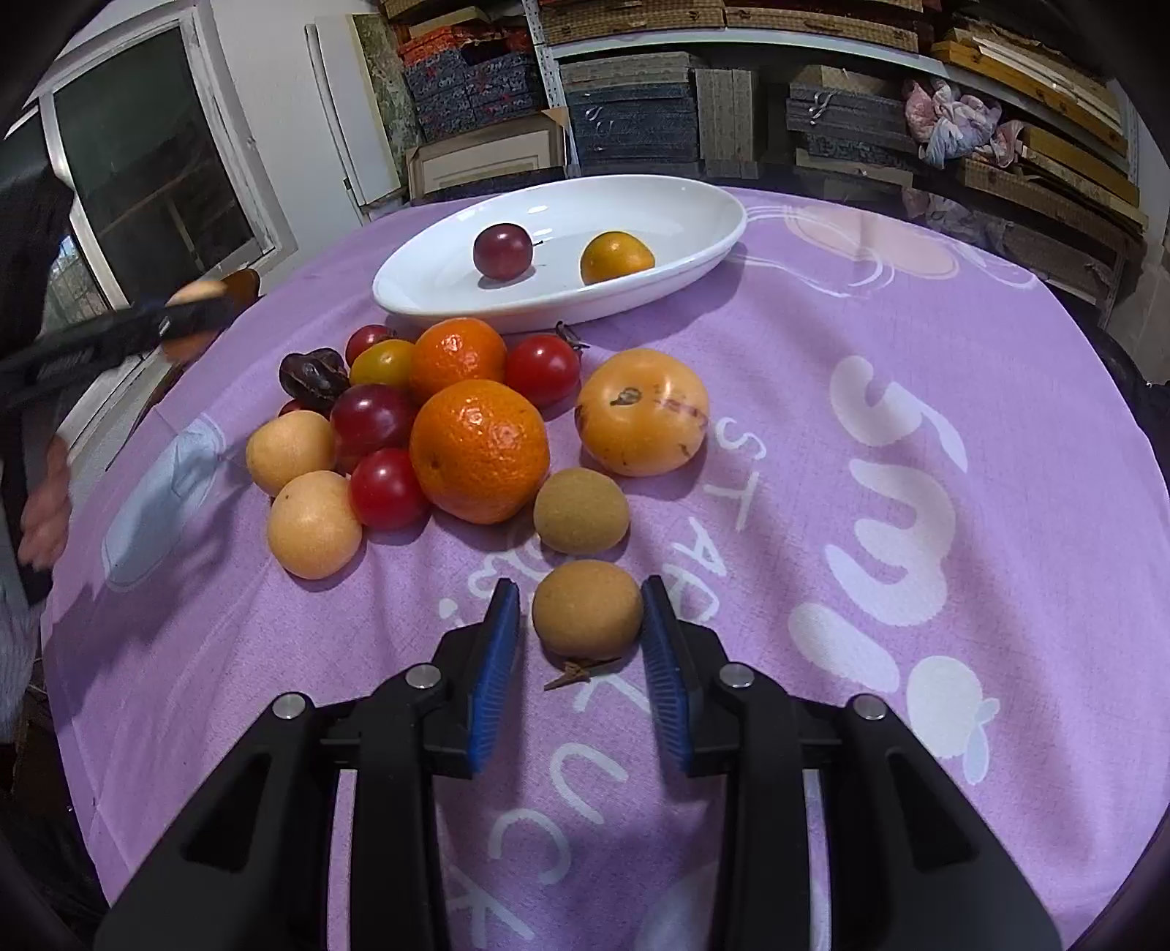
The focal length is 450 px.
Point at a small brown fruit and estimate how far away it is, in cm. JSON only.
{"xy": [586, 611], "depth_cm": 10.9}
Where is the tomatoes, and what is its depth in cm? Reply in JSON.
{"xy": [387, 488], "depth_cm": 14.8}
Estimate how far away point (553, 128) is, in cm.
105.3
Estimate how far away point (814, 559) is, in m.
0.122
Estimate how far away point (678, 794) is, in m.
0.092
